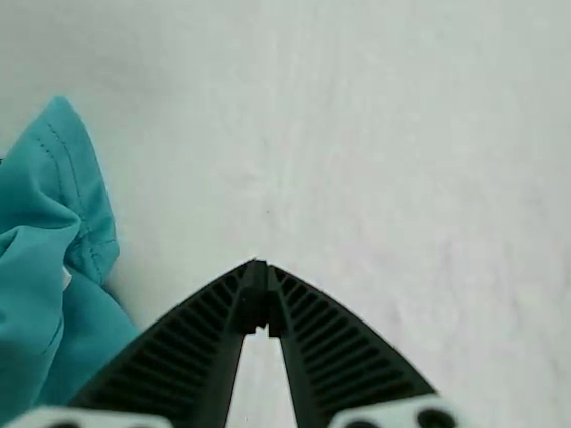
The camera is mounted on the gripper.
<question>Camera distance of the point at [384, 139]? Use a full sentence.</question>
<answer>The point at [384, 139] appears at a camera distance of 7.7 in.</answer>
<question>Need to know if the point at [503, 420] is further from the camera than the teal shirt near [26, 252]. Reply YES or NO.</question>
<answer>YES</answer>
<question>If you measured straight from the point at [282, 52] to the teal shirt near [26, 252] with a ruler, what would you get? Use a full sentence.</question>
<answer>The Euclidean distance from the point at [282, 52] to the teal shirt near [26, 252] measures 4.9 in.</answer>
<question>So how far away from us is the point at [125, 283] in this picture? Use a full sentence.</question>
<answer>The camera sees the point at [125, 283] at a depth of 8.4 in.</answer>
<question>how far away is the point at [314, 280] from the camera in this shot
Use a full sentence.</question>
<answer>The distance between the lens and the point at [314, 280] is 8.3 in.</answer>
